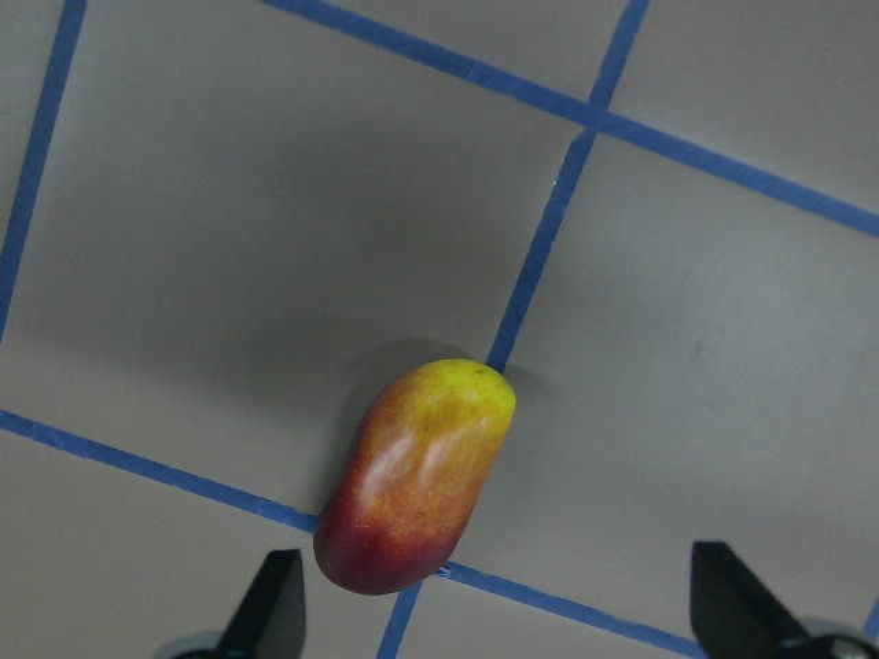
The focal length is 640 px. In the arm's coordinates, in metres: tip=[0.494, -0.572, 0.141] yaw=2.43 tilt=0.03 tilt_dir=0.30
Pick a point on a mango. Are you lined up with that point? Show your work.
Mango: at (431, 433)
Where the gripper would land: (478, 431)
Offset right in the picture ≈ -0.020 m
Offset up in the picture ≈ 0.000 m
Picture right, in the arm's axes = (cos(yaw), sin(yaw)) = (cos(2.43), sin(2.43)) = (-0.757, 0.653)
Picture up, in the arm's axes = (-sin(yaw), cos(yaw)) = (-0.653, -0.757)
Move = offset right * picture right + offset up * picture up = -0.020 * (-0.757, 0.653) + 0.000 * (-0.653, -0.757) = (0.015, -0.013) m
Goal = tip + move = (0.494, -0.572) + (0.015, -0.013) = (0.509, -0.585) m
Length of the move = sqrt(0.015^2 + (-0.013)^2) = 0.01985 m
Lined up (within 0.02 m)? 0.01985 < 0.02, so yes
